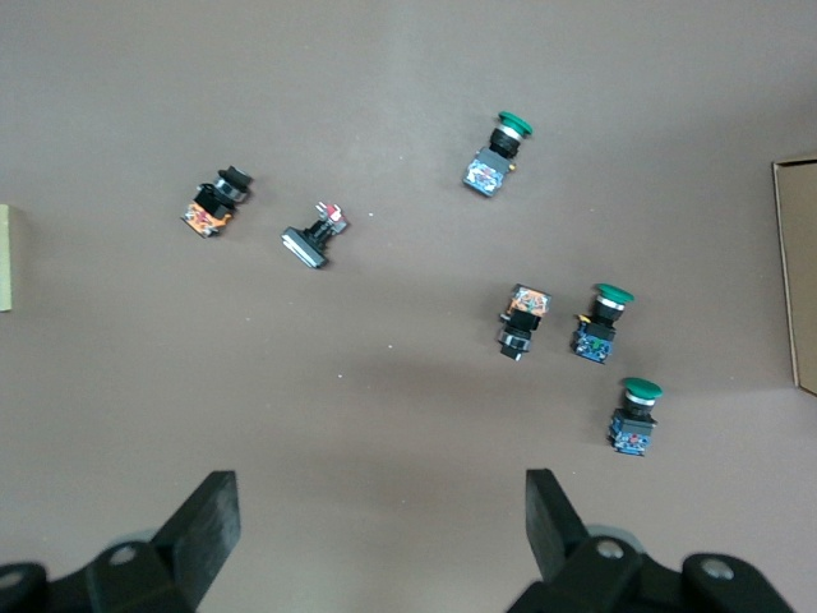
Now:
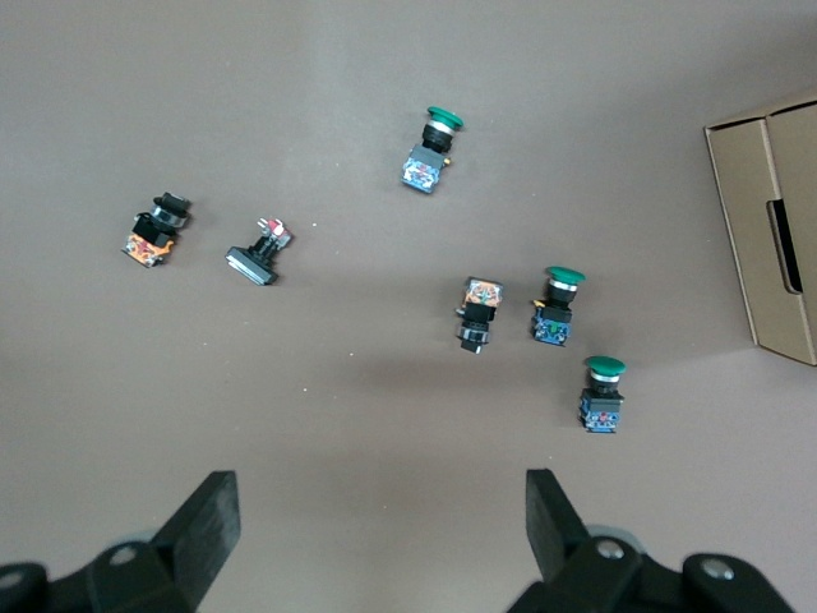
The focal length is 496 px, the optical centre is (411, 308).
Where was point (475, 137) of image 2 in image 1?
[541, 146]
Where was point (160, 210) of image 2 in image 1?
[223, 182]
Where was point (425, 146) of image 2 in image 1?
[492, 149]
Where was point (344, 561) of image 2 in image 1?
[355, 549]
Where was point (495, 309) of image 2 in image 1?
[540, 319]
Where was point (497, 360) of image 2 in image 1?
[534, 370]
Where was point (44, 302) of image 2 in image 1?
[97, 259]
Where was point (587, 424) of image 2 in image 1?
[616, 444]
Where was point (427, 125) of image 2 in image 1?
[496, 129]
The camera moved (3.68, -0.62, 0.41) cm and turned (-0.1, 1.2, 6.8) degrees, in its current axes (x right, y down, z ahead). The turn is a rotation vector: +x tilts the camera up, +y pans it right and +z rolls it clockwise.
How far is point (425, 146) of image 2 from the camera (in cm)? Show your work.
In image 1: (492, 149)
Lens distortion: small
Corrected for the turn = (492, 149) rotated by (0.1, -1.2, -6.8) degrees = (462, 141)
Disparity in x = 462 - 425 = 37 px
Pixels from centre = 462 - 411 = 51 px
Depth = (focal length * move right - pixels from centre * move ahead) / disparity = (496 * 3.68 - 51 * 0.41) / 37 = (1825.28 - 20.91) / 37 = 1804.37 / 37 = 48.8 cm
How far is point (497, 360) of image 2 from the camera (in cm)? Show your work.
In image 1: (534, 370)
Lens distortion: small
Corrected for the turn = (534, 370) rotated by (0.1, -1.2, -6.8) degrees = (529, 355)
Disparity in x = 529 - 497 = 32 px
Pixels from centre = 529 - 411 = 118 px
Depth = (focal length * move right - pixels from centre * move ahead) / disparity = (496 * 3.68 - 118 * 0.41) / 32 = (1825.28 - 48.38) / 32 = 1776.9 / 32 = 55.5 cm
